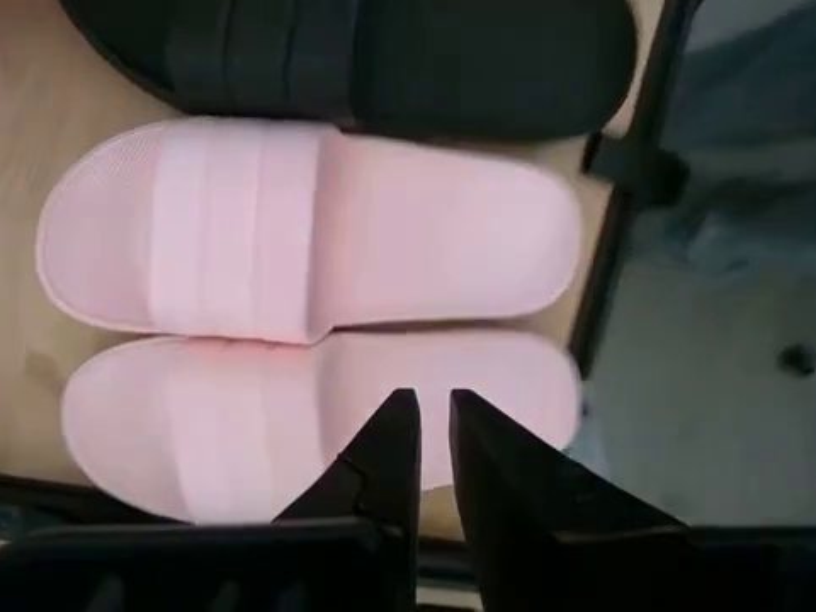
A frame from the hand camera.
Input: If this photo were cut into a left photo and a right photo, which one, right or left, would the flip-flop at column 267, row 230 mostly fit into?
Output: left
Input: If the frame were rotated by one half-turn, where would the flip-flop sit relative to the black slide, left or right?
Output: right
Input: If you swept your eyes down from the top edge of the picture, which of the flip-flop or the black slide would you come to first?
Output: the black slide
